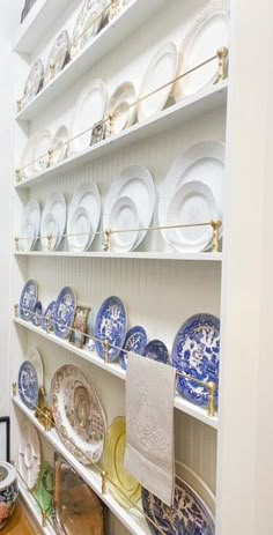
the embroidered linen towel at (x=150, y=425) to the stacked white plate at (x=193, y=197) straight line:
0.65 m.
Euclidean distance the white plate at (x=194, y=170) to the white dinner plate at (x=135, y=192):
0.32 m.
the floral patterned plate at (x=78, y=414) camera depth:
2.37 m.
